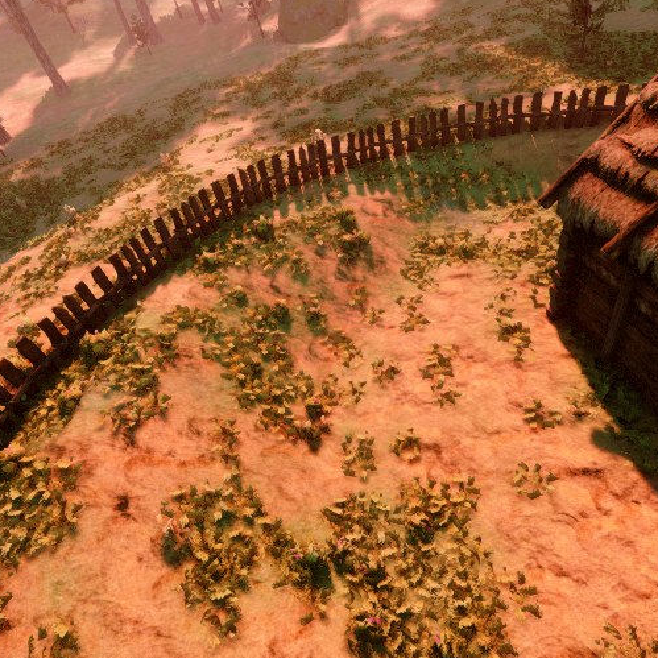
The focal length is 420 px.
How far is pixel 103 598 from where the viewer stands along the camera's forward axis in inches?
232

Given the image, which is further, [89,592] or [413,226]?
[413,226]

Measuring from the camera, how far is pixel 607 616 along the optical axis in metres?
6.31

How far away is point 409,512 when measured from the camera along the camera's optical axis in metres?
8.17

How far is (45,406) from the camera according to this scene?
8339 millimetres

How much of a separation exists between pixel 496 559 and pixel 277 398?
5644 millimetres

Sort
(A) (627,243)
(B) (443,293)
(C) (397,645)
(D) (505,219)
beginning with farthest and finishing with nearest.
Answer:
(D) (505,219)
(B) (443,293)
(A) (627,243)
(C) (397,645)

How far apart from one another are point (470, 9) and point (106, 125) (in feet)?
89.4

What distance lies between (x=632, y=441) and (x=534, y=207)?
8.99 m

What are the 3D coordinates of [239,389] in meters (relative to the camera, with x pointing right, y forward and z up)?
(-2.13, 9.91, -1.46)

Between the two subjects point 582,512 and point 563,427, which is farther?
point 563,427

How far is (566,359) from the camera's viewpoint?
9889 millimetres

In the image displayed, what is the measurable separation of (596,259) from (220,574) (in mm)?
9425

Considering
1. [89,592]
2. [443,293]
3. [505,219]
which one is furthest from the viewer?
[505,219]

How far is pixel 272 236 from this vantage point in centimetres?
1368

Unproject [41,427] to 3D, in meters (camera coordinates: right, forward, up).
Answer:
(-5.45, 7.85, -1.89)

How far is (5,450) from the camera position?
24.7ft

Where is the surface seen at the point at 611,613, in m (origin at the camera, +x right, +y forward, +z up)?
(4.35, 6.33, -4.41)

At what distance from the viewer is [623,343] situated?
8.92 m

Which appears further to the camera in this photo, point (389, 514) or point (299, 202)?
point (299, 202)

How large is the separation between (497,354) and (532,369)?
88cm

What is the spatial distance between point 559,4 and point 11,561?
35913mm

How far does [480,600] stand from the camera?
268 inches
